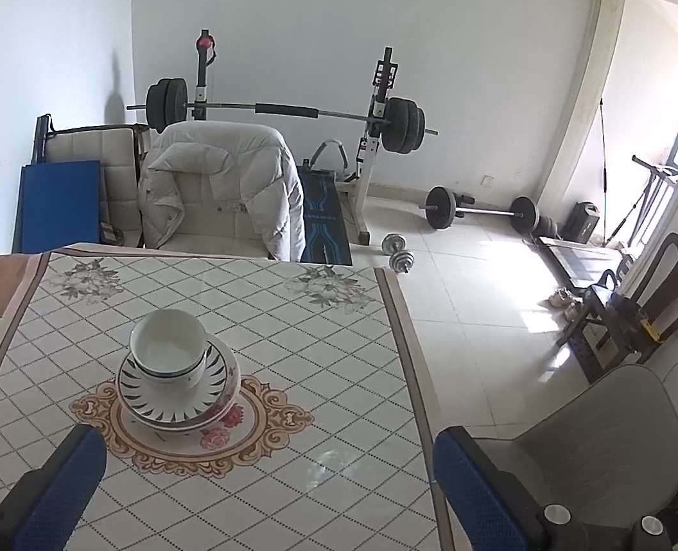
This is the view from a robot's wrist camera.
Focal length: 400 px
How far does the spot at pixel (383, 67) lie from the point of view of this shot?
It's 1918 millimeters away.
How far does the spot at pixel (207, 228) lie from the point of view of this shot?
It's 1375 millimeters away.
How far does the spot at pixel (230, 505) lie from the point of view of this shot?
It's 475 millimeters away.
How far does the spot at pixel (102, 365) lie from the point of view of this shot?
It's 596 millimeters away.
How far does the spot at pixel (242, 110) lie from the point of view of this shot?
It's 2094 millimeters away.
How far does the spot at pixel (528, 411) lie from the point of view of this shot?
It's 1609 millimeters away.
